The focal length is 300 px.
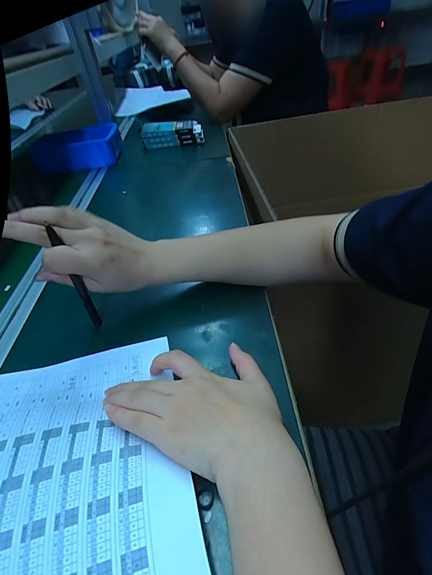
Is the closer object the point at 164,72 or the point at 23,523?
the point at 23,523

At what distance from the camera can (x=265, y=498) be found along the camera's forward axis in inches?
6.71

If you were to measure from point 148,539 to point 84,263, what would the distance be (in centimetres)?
21.8

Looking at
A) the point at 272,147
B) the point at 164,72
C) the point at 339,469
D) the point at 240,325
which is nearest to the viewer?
the point at 240,325

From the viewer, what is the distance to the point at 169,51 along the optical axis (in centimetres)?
93.1

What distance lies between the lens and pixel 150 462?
0.219 meters

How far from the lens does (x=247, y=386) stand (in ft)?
0.840

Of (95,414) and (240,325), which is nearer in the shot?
(95,414)

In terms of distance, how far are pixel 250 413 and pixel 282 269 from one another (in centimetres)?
18.8

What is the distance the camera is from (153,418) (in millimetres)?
234

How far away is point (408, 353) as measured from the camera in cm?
51.3

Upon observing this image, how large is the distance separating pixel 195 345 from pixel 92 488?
15.2cm

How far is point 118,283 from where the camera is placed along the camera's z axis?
31.8 cm

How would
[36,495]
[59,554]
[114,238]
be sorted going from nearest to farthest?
[59,554] → [36,495] → [114,238]

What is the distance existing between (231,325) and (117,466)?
175mm

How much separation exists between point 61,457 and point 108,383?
3.11 inches

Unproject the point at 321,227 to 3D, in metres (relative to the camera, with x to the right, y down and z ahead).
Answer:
(0.121, -0.070, 0.346)

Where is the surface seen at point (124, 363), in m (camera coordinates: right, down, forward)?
(-0.096, 0.079, 0.315)

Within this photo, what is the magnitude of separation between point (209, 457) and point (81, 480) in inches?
3.68

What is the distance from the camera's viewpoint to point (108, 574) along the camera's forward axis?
0.578ft

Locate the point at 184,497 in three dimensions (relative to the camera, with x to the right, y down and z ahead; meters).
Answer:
(-0.021, 0.139, 0.199)

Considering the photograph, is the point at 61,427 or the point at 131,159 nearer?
the point at 61,427

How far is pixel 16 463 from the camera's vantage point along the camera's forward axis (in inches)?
8.88
